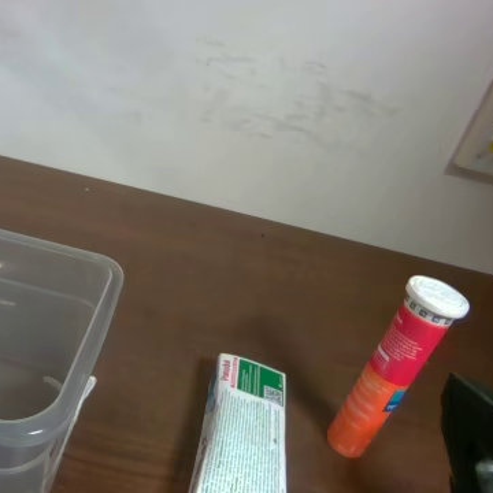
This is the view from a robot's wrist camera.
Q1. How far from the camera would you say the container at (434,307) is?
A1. 9.5 inches

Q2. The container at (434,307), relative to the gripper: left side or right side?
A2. right

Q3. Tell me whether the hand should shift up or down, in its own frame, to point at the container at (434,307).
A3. down

